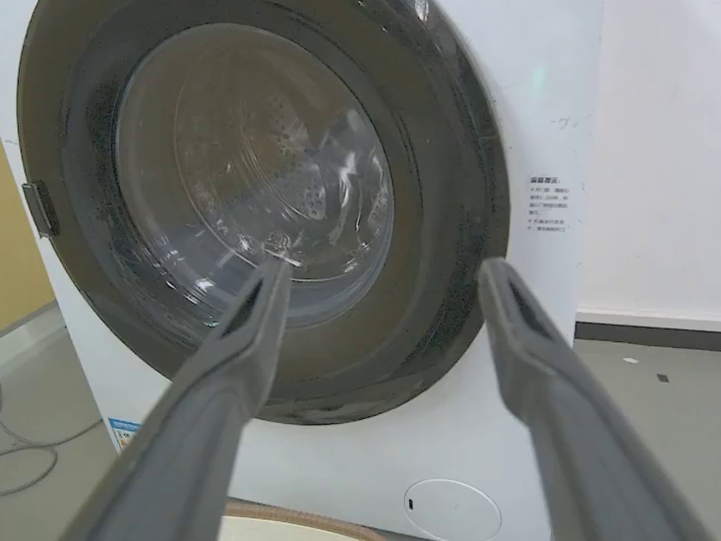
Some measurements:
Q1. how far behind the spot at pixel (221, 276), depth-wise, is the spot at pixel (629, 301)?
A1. by 33.9 centimetres

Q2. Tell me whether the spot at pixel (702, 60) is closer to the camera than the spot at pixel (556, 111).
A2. nope

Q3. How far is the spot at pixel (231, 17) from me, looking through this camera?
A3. It's roughly 37.5 centimetres from the lens.

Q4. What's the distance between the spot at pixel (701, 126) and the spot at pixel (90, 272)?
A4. Somewhere around 90.5 centimetres.

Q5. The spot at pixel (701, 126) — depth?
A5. That's 74.5 centimetres.

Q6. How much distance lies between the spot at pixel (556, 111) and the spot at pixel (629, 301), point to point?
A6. Somewhere around 69.4 centimetres.

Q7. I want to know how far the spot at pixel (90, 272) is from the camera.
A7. About 54.0 centimetres.

